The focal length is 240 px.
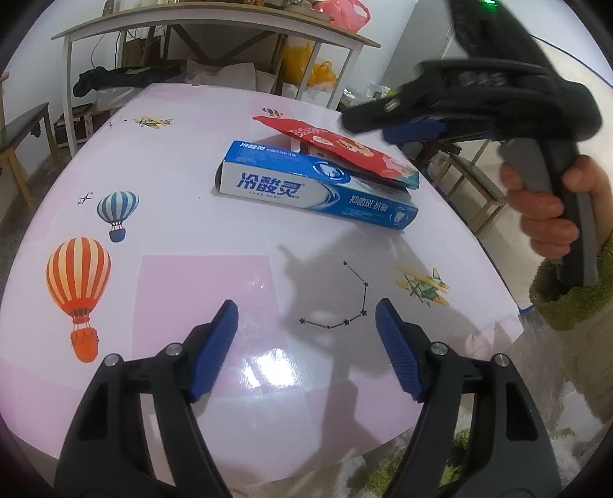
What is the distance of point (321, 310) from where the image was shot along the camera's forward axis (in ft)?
0.509

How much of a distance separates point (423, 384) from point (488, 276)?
29.6 cm

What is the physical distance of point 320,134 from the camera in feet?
0.927

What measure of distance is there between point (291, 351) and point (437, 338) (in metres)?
0.125

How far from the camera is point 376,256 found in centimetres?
20.9

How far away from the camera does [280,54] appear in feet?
3.942

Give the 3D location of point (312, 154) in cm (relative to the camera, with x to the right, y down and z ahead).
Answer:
(0.4, -9.4, 23.3)

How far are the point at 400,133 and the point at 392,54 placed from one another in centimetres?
230.2

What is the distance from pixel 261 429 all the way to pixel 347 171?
0.224 m

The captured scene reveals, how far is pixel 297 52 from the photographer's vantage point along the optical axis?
4.069 feet

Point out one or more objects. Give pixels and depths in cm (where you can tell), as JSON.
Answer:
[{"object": "red snack bag", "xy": [340, 147]}, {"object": "table", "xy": [184, 276], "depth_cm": 13.8}, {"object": "box", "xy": [315, 191], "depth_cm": 20.8}]

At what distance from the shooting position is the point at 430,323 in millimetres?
174

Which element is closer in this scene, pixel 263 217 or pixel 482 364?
pixel 482 364

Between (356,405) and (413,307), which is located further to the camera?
(413,307)

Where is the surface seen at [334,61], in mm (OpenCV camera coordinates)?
(231, -1595, 1600)

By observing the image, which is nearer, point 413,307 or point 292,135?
point 413,307

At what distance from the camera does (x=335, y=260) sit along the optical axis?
0.190m

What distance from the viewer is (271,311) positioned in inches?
5.66
